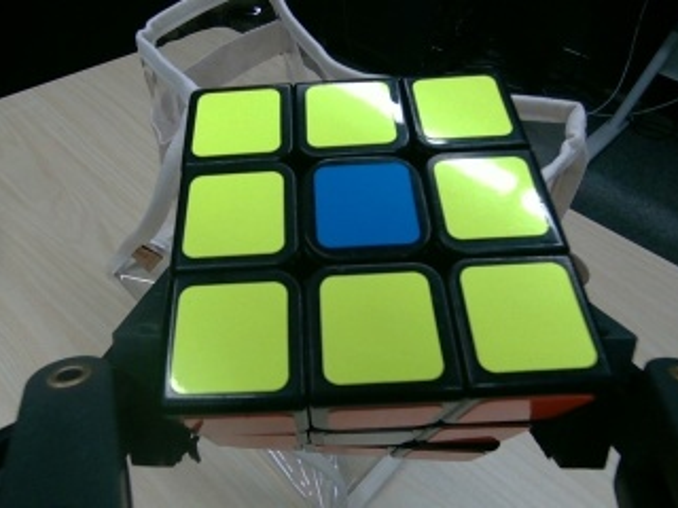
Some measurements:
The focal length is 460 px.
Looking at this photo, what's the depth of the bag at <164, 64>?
22.5 cm

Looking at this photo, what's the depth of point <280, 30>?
30.7 cm

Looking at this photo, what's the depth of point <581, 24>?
198.3 cm

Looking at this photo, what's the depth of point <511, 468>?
29.9 cm

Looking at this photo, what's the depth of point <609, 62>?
197.3 cm

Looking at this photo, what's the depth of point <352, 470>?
28.3 cm

